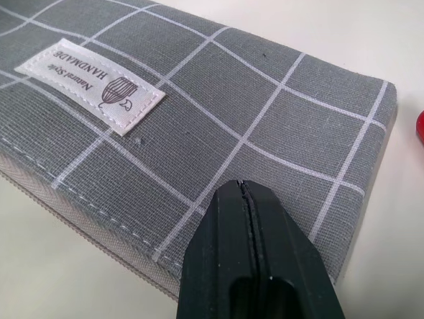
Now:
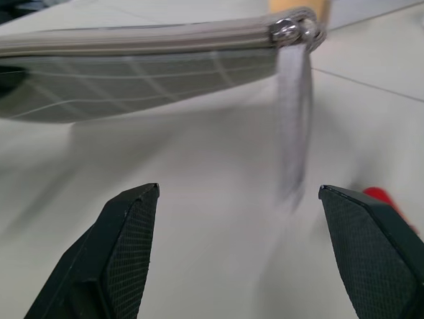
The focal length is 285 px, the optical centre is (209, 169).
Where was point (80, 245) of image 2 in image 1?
on the gripper
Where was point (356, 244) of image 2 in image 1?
on the gripper
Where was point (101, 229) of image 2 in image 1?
on the gripper
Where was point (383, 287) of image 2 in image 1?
on the gripper
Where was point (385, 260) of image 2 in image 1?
on the gripper
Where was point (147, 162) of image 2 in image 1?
hidden
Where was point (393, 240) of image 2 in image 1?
on the gripper
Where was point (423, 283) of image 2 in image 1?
on the gripper
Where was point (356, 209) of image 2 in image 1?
on the gripper
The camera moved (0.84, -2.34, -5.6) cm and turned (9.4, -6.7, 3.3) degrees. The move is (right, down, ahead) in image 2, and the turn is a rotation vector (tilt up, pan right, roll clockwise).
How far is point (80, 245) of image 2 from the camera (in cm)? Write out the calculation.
Same point in image 1: it moves with the camera, so can't triangulate
Estimated depth ≈ 6.3 cm
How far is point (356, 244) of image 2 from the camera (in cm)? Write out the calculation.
Same point in image 1: it moves with the camera, so can't triangulate
Estimated depth ≈ 7.6 cm
